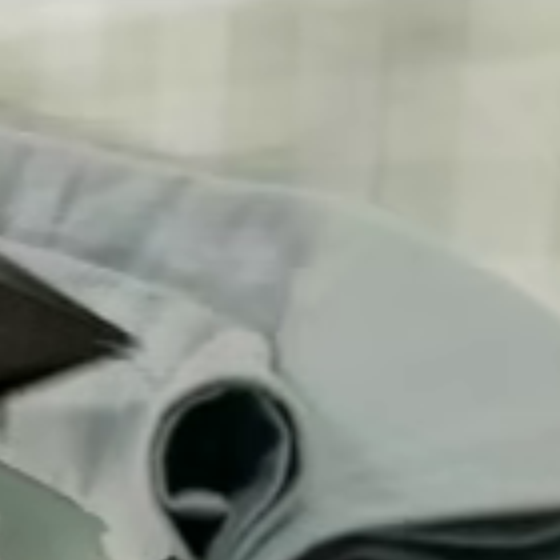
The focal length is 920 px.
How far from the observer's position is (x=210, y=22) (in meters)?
0.46

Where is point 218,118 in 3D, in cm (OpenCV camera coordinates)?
(-3.0, -7.8, 45.2)

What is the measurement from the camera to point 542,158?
1.235 feet

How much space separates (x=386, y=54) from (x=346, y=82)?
0.068ft

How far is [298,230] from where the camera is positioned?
421 mm

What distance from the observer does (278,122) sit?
0.44m

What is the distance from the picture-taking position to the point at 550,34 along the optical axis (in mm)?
380

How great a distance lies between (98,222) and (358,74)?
0.502ft

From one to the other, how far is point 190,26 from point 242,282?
0.13 meters

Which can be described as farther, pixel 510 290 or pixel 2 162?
pixel 2 162

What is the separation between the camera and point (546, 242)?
14.61 inches

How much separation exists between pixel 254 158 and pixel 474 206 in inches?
4.29

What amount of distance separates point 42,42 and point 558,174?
0.29 metres

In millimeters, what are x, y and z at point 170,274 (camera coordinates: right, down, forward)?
(-54, -3, 453)

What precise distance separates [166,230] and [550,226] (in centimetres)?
18.3

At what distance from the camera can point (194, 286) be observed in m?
0.45

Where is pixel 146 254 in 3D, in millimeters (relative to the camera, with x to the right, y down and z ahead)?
(-67, -13, 461)

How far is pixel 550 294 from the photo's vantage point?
36.8cm

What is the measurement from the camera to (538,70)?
38.1cm
